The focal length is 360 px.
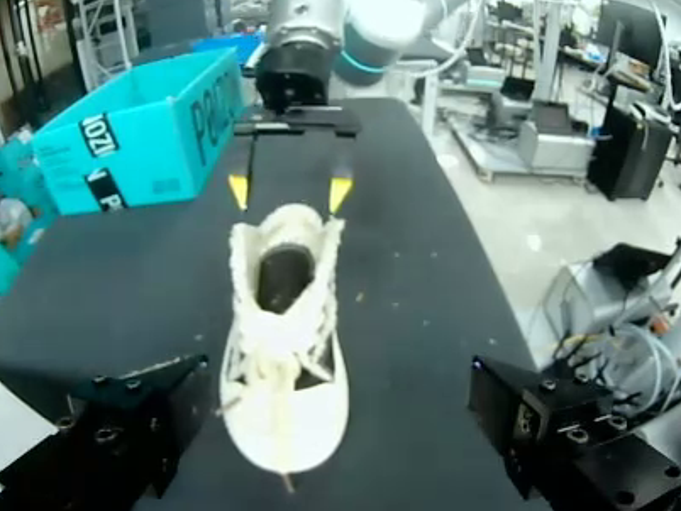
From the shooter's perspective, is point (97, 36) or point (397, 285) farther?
point (97, 36)

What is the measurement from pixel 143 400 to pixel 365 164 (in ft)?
1.737

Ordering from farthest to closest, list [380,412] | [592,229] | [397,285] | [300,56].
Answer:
1. [592,229]
2. [397,285]
3. [300,56]
4. [380,412]

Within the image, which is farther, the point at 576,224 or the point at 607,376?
the point at 576,224

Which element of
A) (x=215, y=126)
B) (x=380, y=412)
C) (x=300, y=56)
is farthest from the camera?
(x=215, y=126)

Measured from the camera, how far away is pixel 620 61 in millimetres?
1479

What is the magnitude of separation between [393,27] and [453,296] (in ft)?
1.173

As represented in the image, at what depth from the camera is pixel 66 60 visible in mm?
2922

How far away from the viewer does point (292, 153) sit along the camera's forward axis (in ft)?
1.944

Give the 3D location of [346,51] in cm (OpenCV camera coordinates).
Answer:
(0.9, -29.3, 45.6)

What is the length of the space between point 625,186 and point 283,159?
2224 mm

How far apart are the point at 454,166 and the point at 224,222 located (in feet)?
6.026

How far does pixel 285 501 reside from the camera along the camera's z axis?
0.215m

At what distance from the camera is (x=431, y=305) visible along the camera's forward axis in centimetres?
35.0

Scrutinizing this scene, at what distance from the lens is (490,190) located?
184.6 centimetres

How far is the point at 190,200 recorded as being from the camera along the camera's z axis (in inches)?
19.47

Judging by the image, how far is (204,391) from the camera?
0.328 ft

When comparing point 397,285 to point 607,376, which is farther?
point 607,376

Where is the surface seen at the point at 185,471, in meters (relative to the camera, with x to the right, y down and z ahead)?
(-0.121, 0.172, 0.227)

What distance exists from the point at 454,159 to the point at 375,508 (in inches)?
83.98

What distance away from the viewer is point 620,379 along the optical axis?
29.27 inches

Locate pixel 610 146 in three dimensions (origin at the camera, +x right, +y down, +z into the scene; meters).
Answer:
(1.632, -0.634, 1.631)

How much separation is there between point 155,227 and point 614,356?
111.9 centimetres
